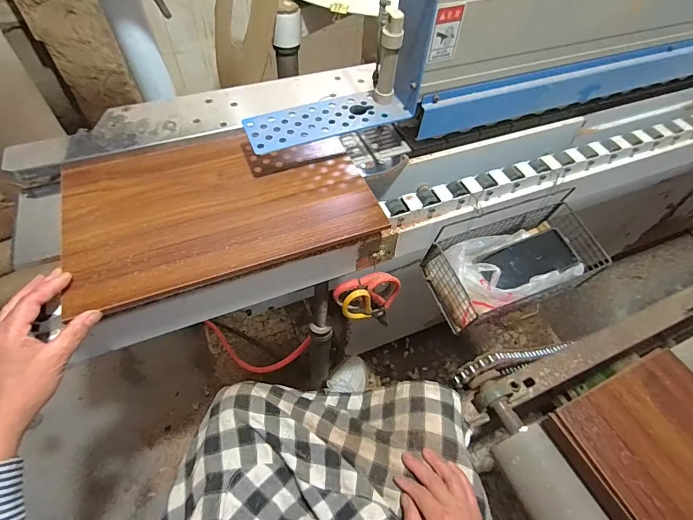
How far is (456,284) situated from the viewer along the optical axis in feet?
1.91

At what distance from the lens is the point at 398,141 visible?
0.61 m

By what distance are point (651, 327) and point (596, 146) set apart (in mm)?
405

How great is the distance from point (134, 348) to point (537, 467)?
1247mm

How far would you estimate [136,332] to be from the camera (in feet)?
1.61

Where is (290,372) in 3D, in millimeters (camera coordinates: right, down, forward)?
(-183, 365, 1256)

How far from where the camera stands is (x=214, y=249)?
46.5cm

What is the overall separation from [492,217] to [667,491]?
1.395 ft

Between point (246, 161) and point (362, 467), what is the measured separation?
46.0 centimetres

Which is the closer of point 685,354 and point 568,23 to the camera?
point 568,23

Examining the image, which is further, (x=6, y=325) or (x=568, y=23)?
(x=568, y=23)

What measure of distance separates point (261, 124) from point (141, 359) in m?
1.09

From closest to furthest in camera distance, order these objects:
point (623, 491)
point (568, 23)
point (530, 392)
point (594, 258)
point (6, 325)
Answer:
point (6, 325) → point (623, 491) → point (568, 23) → point (594, 258) → point (530, 392)

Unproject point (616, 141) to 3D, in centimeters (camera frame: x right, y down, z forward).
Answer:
(45.6, -19.9, 65.1)

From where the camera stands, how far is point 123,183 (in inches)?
20.53

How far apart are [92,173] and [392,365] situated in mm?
1093

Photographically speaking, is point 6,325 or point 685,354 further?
point 685,354

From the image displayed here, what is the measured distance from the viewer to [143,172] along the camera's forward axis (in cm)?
53.2

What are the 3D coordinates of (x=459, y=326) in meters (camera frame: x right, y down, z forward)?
(0.177, 0.103, 0.604)

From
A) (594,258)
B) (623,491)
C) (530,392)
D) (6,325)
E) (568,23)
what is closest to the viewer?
(6,325)

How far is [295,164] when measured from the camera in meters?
0.56

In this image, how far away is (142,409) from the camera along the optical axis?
49.24 inches

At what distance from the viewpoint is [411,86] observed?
1.705 ft
